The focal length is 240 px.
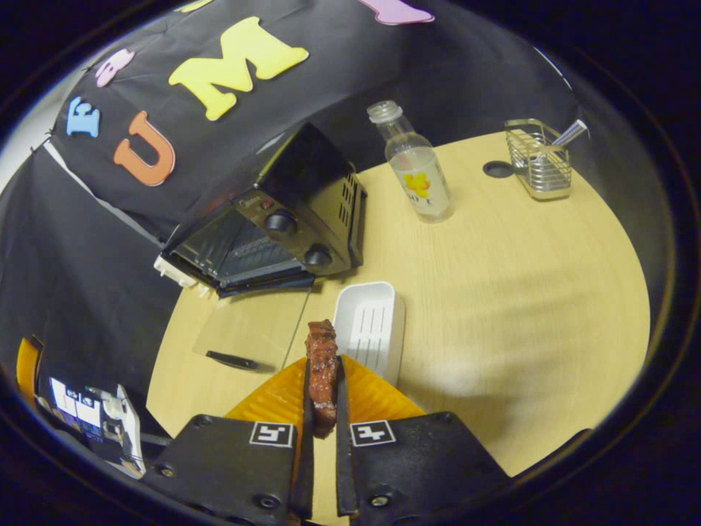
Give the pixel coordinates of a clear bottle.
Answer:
(416,168)

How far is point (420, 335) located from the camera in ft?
0.722

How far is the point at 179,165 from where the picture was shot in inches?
23.10

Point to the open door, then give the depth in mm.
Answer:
(252,329), 351 mm

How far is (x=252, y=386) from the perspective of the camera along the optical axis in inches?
10.90

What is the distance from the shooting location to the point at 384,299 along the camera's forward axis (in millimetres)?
254

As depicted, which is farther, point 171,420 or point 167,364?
point 167,364

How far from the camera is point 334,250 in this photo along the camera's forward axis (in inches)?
10.49

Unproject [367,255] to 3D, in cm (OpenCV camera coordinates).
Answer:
(2.4, -1.2, 32.4)

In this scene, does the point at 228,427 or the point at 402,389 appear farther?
the point at 402,389

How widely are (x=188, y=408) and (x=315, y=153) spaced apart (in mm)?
604

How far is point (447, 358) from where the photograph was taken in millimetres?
191

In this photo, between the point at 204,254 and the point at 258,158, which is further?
the point at 204,254

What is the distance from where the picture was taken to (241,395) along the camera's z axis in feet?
0.903

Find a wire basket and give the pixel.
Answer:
[540,161]

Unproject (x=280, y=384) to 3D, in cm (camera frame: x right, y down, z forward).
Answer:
(-3.2, 6.6, 9.5)

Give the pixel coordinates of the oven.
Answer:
(281, 226)

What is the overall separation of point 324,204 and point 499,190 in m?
0.249

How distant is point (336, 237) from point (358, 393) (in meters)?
0.204

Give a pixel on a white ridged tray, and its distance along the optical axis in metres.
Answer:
(370, 321), 0.250 metres

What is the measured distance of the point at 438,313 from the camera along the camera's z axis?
0.226m

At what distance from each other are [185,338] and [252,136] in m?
0.667
